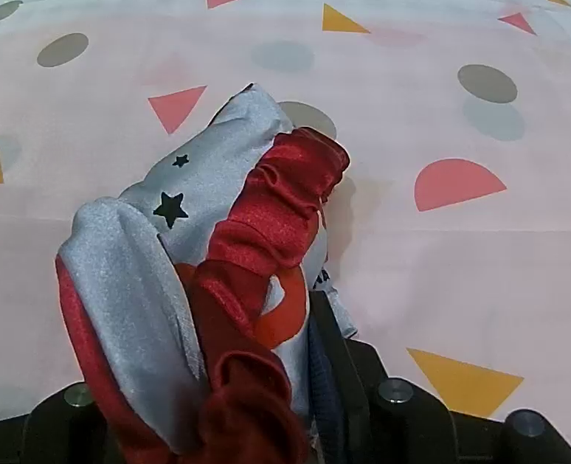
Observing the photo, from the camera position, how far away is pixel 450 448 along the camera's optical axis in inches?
2.66

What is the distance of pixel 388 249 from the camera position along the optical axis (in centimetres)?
14.6

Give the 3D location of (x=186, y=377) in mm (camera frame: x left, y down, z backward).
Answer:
(16, 25, -73)

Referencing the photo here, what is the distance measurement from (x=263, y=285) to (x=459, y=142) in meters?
0.119

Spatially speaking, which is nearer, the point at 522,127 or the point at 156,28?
the point at 522,127

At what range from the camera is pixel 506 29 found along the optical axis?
23.4 cm

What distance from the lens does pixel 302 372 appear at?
0.308ft

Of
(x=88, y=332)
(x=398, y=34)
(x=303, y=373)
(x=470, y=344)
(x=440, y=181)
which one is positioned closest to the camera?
(x=88, y=332)

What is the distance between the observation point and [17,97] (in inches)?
7.63

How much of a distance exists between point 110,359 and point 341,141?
131 millimetres

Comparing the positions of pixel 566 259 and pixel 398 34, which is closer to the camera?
pixel 566 259

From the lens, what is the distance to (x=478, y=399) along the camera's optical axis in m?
0.117

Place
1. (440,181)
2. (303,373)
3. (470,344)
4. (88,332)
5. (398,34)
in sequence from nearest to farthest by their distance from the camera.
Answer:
(88,332)
(303,373)
(470,344)
(440,181)
(398,34)

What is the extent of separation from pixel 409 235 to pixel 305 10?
15.5 cm

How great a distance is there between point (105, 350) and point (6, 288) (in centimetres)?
9.4

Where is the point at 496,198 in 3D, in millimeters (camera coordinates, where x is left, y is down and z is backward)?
(-80, -11, -158)

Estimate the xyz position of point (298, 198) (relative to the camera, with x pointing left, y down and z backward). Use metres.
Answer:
(-0.003, -0.008, -0.110)

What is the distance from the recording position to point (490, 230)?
0.492ft

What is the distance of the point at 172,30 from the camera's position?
223mm

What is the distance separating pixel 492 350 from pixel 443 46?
6.44 inches

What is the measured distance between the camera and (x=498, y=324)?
13.0 centimetres

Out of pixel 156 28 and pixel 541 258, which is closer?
pixel 541 258

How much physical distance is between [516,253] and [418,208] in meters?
0.039
